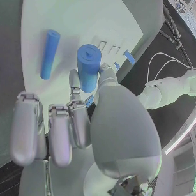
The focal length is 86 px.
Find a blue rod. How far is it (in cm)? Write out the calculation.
Pixel: (48, 54)
Edges: (43, 79), (54, 30)
Span in pixels = sqrt((54 - 43)^2 + (79 - 30)^2) = 50 px
Real span: about 5.0 cm
Depth = focal length * real span / span in pixels = 86 * 5.0 / 50 = 8.6 cm
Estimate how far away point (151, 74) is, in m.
0.62
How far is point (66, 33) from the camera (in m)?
0.09
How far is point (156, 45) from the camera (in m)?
0.55
